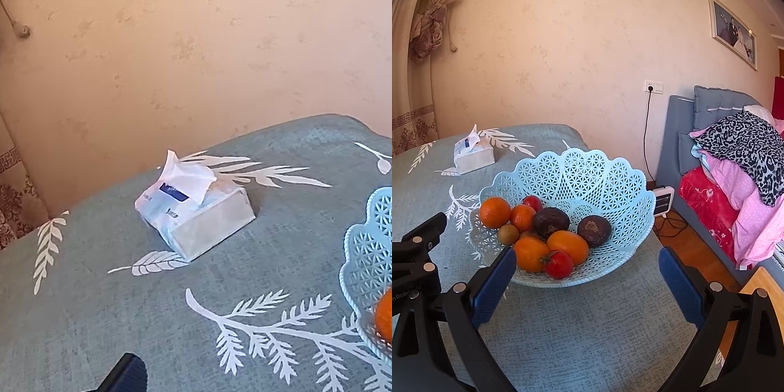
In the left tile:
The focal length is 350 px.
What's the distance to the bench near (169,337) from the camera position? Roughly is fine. 28cm
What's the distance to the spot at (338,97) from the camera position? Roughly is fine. 116cm
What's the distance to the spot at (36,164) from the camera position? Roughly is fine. 113cm
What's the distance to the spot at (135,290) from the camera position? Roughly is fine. 35cm
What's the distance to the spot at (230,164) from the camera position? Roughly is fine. 52cm
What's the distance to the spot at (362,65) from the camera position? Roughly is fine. 112cm
